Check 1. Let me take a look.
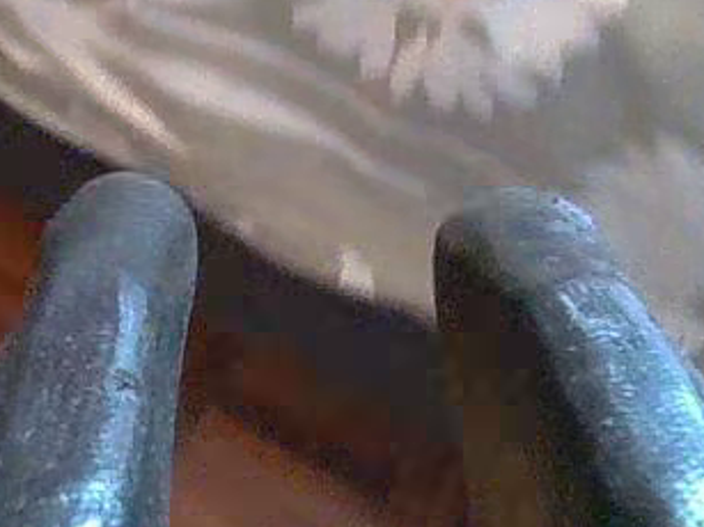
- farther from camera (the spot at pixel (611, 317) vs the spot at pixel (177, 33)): the spot at pixel (177, 33)
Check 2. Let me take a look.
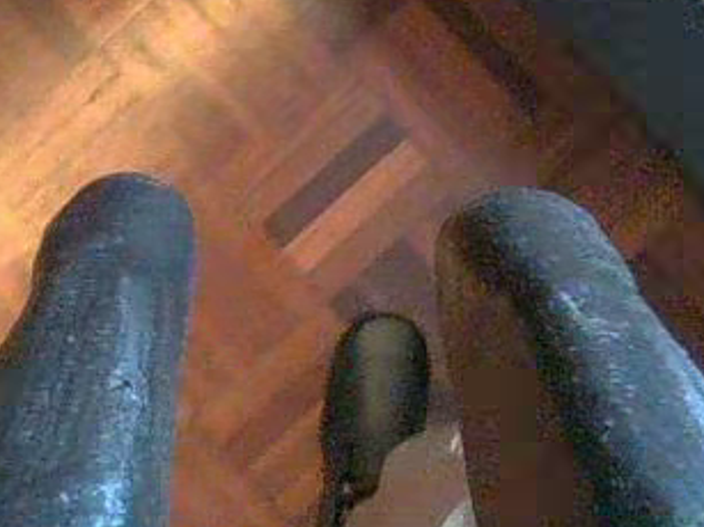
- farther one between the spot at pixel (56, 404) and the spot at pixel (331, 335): the spot at pixel (331, 335)
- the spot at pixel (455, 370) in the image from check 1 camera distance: 102 mm
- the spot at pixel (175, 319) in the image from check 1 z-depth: 78 mm
